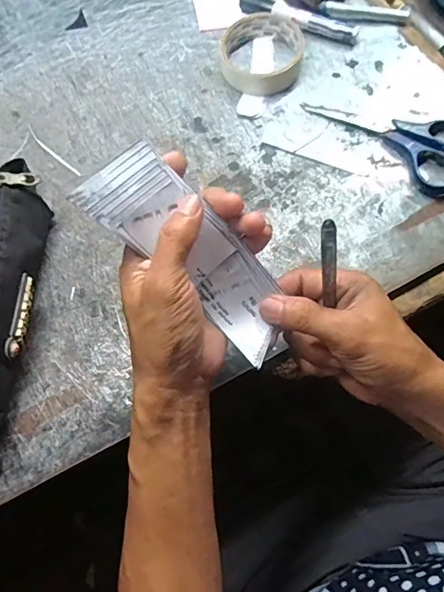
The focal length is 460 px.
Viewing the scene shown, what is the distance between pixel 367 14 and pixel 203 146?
0.23m

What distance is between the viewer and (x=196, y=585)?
29.1 centimetres

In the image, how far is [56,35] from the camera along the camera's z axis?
53.1 cm

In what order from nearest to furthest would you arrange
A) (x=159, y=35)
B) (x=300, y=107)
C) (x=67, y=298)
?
(x=67, y=298) → (x=300, y=107) → (x=159, y=35)

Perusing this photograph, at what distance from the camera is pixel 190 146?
0.47 metres

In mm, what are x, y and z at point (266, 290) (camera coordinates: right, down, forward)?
(31, -3, 323)

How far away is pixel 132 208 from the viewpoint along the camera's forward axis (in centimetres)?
27.9

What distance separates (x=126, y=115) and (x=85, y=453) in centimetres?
33.4

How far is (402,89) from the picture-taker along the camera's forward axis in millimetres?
479

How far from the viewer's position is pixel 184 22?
534 millimetres

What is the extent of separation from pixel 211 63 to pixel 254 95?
0.06 metres

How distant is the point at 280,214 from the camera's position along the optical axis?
0.43 meters

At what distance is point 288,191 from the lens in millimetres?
444

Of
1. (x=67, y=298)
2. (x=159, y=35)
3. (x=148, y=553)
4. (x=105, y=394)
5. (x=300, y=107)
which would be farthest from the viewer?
(x=159, y=35)

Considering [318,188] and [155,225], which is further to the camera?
[318,188]

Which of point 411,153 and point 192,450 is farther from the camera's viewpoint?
point 411,153

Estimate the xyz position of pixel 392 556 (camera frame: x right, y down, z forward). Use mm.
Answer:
(161, 247, 415)

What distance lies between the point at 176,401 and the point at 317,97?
35.3cm

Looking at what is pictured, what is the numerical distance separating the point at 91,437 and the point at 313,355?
0.19 m

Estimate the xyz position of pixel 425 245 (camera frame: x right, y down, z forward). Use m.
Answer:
(0.176, -0.042, 0.405)

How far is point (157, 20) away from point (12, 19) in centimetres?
16.2

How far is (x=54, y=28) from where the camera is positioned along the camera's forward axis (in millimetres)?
535

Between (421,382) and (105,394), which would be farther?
(105,394)
